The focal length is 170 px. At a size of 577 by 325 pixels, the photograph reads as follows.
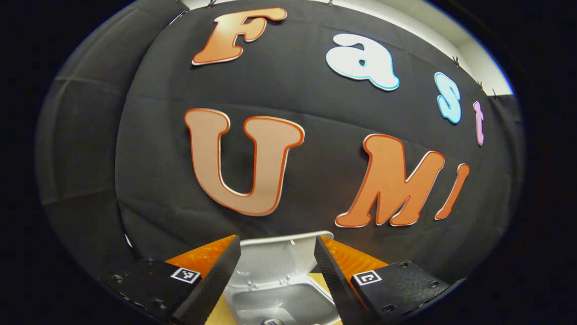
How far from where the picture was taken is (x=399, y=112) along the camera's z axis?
385 mm

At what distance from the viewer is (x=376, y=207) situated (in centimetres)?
43.3

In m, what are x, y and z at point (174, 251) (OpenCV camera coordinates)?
(-0.500, 0.458, 0.504)

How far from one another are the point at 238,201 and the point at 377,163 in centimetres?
39.9

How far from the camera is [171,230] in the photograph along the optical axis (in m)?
0.47

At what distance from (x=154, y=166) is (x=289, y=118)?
0.45 meters

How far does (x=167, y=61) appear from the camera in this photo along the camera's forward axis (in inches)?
13.01

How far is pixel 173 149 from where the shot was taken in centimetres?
40.9

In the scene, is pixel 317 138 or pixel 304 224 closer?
pixel 317 138

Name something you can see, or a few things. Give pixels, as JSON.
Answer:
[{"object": "pop can", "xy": [272, 324]}]

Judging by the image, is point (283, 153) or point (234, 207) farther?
point (234, 207)

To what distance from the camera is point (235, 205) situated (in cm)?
44.4

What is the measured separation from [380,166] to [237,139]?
0.39 meters

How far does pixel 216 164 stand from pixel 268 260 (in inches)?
12.04

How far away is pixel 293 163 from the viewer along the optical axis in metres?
0.40

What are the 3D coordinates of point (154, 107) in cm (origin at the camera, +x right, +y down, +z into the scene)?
(-41.1, -19.3, 35.9)

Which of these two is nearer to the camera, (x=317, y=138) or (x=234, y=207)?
(x=317, y=138)

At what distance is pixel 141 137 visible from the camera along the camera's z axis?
0.36 m
